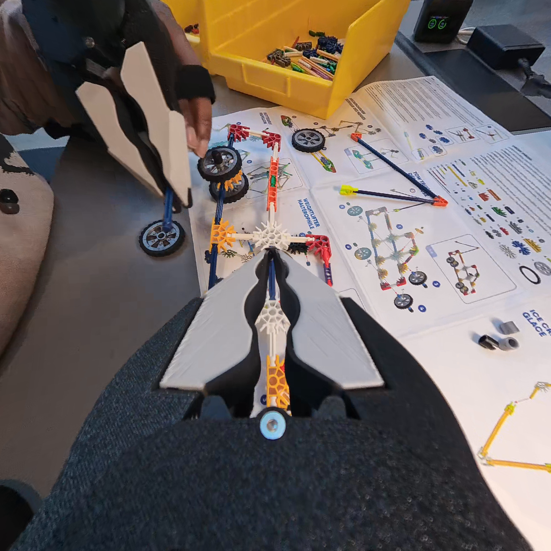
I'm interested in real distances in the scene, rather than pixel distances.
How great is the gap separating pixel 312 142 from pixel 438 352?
285 mm

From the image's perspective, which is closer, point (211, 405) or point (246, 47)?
point (211, 405)

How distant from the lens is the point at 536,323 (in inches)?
7.72

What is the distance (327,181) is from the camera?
11.15 inches

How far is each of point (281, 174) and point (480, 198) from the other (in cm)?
23.1

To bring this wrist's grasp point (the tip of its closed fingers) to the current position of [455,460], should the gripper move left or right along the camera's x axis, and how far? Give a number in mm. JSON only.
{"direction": "right", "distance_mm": 39}

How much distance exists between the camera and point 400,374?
0.218 ft

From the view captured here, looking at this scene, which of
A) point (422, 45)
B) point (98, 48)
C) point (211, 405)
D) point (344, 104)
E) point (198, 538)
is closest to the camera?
point (198, 538)

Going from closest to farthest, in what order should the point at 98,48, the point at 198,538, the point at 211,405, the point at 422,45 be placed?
the point at 198,538
the point at 211,405
the point at 98,48
the point at 422,45

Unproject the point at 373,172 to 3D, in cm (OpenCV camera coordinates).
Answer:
(12.3, -12.9, 28.9)

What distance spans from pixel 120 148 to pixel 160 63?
63 mm

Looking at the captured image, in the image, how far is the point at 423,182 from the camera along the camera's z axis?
27.7 centimetres

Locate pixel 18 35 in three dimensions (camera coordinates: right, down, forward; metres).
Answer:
(-0.246, -0.230, 0.221)

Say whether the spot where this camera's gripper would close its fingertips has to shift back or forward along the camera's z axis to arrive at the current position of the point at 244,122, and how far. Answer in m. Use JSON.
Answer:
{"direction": "forward", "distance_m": 0.190}

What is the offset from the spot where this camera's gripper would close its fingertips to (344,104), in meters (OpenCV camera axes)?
(0.108, -0.253, 0.208)

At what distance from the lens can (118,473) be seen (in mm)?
44

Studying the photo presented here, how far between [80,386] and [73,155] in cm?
31.1

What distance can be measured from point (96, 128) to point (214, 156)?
0.093m

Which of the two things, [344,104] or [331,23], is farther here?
[331,23]

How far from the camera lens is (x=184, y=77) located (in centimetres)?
17.8

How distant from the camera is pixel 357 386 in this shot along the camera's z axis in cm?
6.4

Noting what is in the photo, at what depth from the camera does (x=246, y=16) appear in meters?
0.360

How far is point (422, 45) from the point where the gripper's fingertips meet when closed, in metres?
0.599

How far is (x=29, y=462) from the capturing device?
6.31 inches

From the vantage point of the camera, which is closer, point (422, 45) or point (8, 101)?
point (8, 101)

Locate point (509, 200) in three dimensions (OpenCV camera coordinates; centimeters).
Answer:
(26.4, -8.5, 26.1)

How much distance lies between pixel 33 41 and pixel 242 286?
0.354 m
